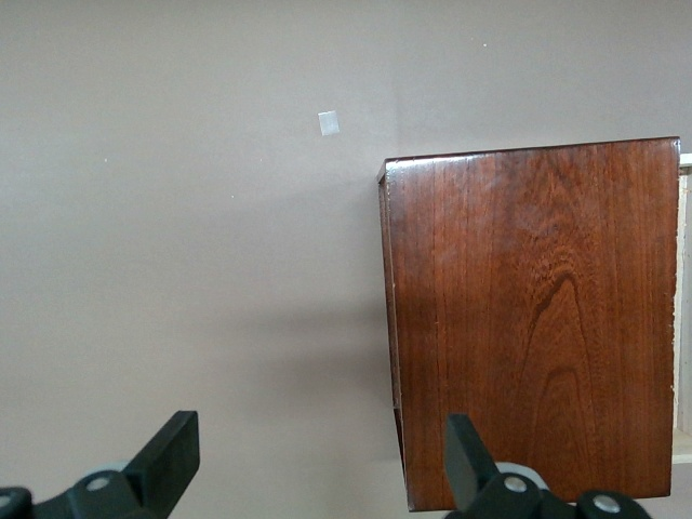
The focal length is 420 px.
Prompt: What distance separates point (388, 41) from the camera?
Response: 54.7 centimeters.

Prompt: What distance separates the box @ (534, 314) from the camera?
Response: 38.0 centimeters.

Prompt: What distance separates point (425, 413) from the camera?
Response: 39.5 centimeters.

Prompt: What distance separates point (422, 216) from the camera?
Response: 37.0 centimeters.

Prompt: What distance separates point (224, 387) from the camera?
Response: 61.9 centimeters.

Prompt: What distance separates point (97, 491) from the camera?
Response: 10.5 centimeters.

